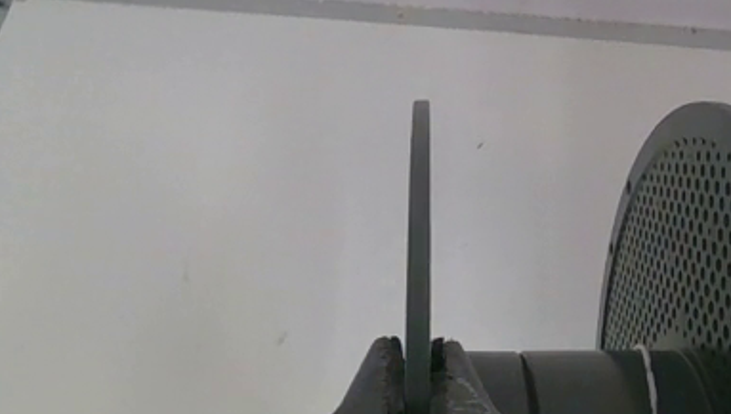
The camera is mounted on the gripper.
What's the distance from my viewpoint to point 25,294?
502 millimeters
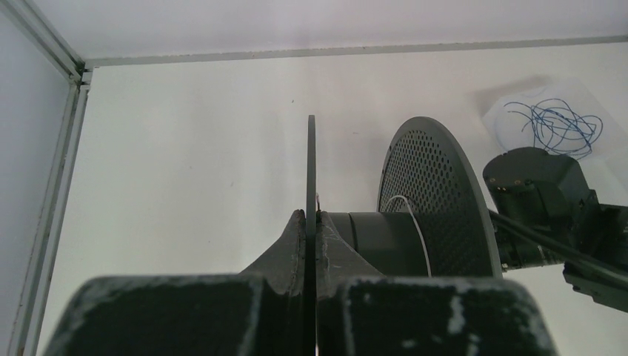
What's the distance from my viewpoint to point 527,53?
655 millimeters
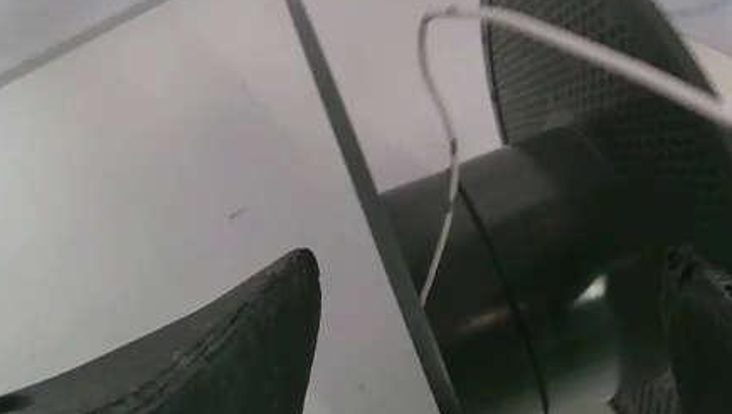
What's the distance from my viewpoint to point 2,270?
387 millimeters
